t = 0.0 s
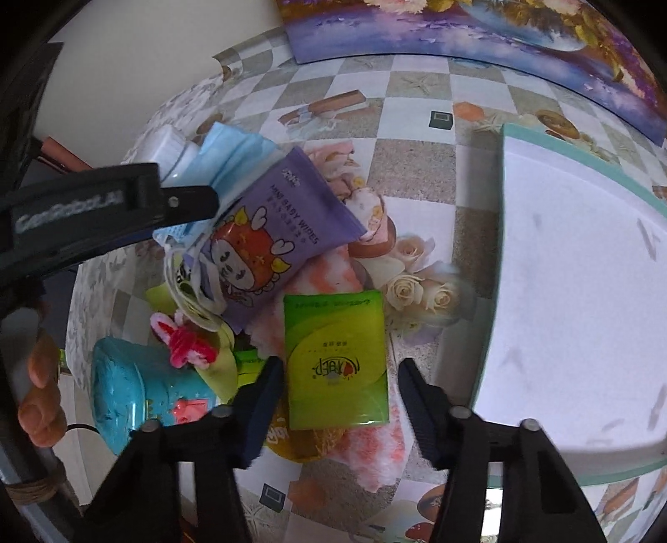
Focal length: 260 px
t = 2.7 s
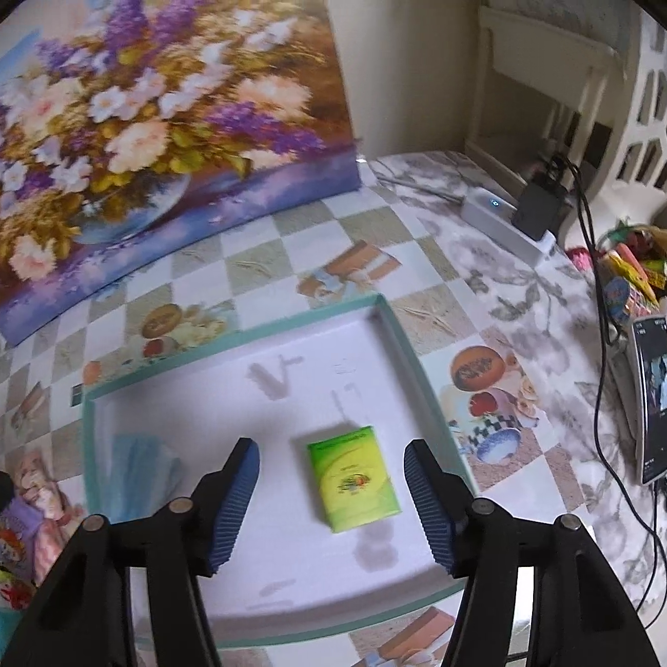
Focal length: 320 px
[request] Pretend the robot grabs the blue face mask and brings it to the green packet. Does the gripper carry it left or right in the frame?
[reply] right
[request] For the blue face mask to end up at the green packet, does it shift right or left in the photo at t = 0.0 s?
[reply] right
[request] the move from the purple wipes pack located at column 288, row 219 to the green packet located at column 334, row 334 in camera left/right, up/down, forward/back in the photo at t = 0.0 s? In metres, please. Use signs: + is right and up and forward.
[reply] (0.024, -0.056, -0.016)
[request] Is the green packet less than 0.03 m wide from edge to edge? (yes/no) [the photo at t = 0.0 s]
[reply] No.
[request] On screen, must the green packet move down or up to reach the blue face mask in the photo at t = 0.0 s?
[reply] up
